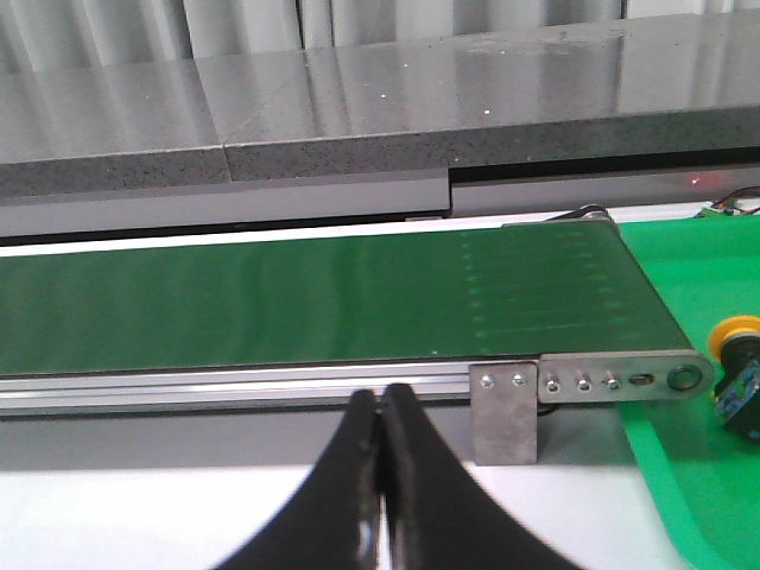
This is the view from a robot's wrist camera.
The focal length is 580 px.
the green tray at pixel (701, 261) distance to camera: 480 millimeters
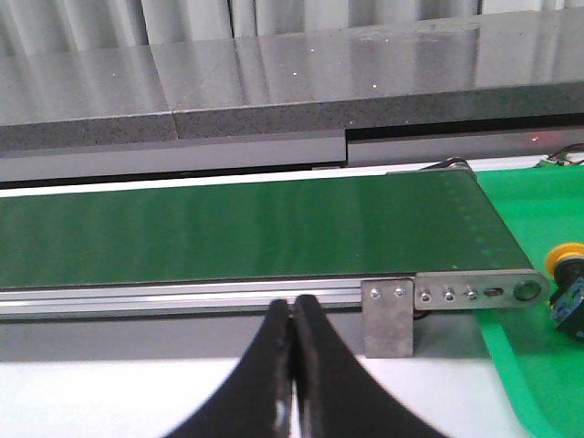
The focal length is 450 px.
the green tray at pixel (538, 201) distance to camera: 480 millimeters
